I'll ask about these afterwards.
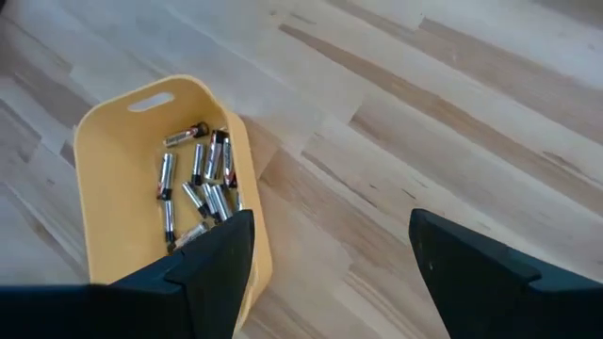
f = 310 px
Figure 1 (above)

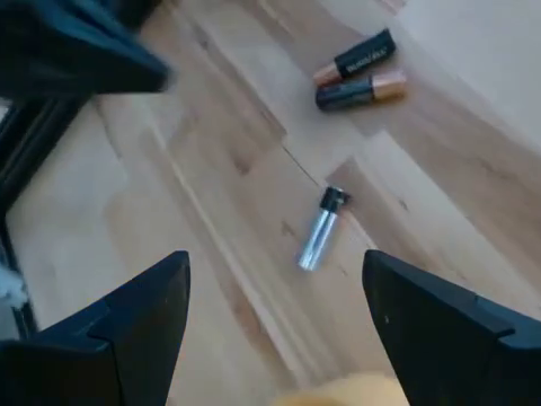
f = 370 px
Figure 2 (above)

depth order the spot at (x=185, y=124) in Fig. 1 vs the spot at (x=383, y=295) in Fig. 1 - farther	spot at (x=185, y=124) in Fig. 1
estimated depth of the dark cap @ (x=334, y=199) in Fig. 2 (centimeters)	21.6
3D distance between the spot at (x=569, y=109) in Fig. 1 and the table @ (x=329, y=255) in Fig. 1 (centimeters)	22.2
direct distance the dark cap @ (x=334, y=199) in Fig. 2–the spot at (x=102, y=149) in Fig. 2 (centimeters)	22.6
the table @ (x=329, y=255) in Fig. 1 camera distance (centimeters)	27.8
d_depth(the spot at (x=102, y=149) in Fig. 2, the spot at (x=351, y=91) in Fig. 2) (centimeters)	11.6
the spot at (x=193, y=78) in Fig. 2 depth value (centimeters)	27.9
